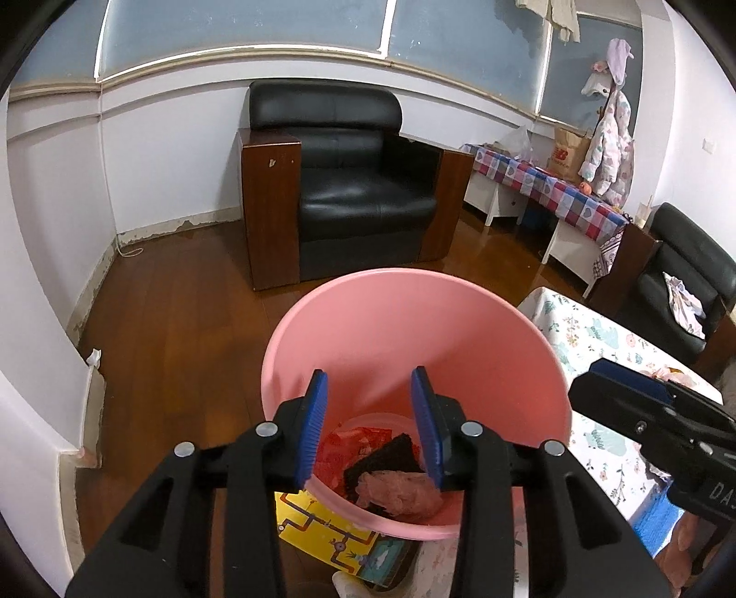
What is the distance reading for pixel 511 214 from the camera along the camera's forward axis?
74.13 inches

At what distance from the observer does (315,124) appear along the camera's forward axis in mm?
1123

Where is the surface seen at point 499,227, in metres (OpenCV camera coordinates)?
(0.954, -0.554, 1.876)

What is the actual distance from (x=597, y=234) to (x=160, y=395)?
1.974m

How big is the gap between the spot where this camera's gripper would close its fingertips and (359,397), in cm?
20.1

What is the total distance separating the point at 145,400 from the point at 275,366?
2.486 feet

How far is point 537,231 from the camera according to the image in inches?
74.56

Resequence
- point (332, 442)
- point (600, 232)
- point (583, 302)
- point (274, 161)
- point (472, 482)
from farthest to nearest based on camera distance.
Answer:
point (583, 302), point (600, 232), point (274, 161), point (332, 442), point (472, 482)

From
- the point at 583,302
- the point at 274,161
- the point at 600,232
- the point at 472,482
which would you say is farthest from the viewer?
the point at 583,302

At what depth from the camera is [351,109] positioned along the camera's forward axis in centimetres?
115.5

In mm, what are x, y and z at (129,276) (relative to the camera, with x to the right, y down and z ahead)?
(-1130, -124, 975)

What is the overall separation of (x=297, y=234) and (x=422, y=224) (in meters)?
0.497

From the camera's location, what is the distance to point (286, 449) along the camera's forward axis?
0.237 feet

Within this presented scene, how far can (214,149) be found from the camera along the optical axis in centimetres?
115.3

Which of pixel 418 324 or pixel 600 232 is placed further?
pixel 600 232

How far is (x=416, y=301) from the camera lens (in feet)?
0.893

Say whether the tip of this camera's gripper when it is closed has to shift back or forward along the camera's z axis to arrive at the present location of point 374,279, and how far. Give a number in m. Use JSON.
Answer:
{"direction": "forward", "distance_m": 0.123}

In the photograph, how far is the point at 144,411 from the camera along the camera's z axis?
22.15 inches

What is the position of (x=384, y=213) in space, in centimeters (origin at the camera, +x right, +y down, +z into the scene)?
(5.6, -32.1, 98.5)

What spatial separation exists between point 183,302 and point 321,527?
95.1cm

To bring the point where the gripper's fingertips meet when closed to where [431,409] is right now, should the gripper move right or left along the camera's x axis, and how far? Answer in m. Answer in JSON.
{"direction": "right", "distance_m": 0.021}

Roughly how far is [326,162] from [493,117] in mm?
1475

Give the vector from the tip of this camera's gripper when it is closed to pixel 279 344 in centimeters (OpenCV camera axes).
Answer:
(-5.8, -0.7, 4.7)

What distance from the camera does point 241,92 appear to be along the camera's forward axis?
101.2 cm

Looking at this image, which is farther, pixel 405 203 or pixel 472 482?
pixel 405 203

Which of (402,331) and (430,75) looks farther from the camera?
(430,75)

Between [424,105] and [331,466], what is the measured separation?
6.219ft
